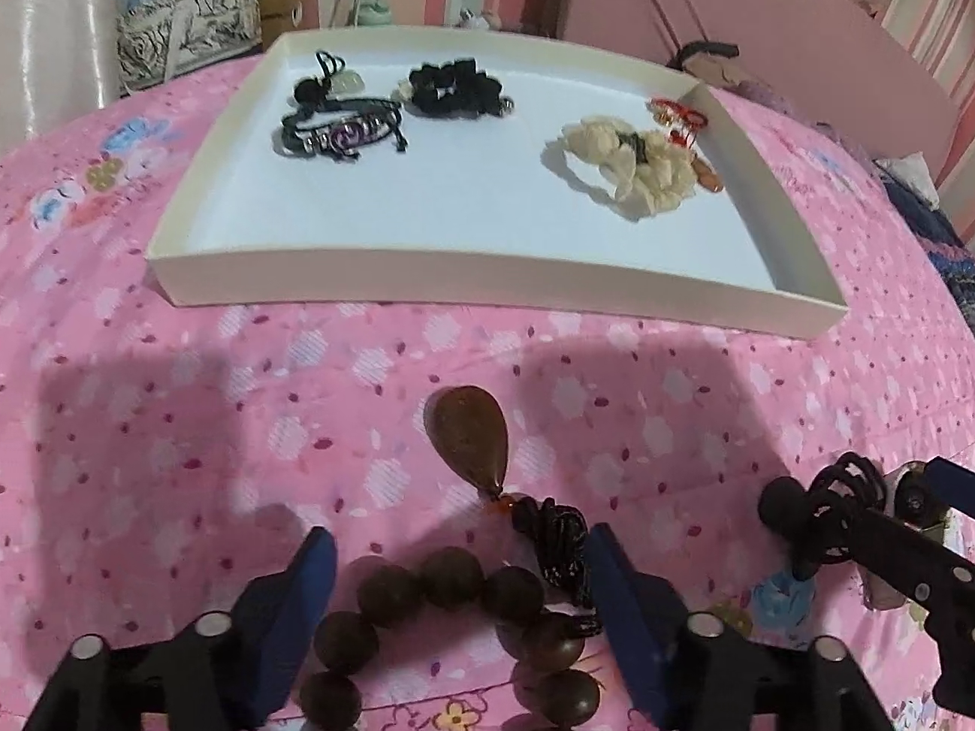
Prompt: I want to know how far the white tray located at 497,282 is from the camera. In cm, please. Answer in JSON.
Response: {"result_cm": 16.9}

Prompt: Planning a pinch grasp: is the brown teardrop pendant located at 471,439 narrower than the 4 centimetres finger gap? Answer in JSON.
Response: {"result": true}

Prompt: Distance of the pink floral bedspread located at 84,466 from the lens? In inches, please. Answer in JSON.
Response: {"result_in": 5.4}

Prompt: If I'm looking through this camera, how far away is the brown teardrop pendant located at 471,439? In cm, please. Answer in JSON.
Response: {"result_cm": 15.4}

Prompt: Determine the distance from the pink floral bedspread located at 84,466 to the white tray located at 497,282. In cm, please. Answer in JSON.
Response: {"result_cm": 17.9}

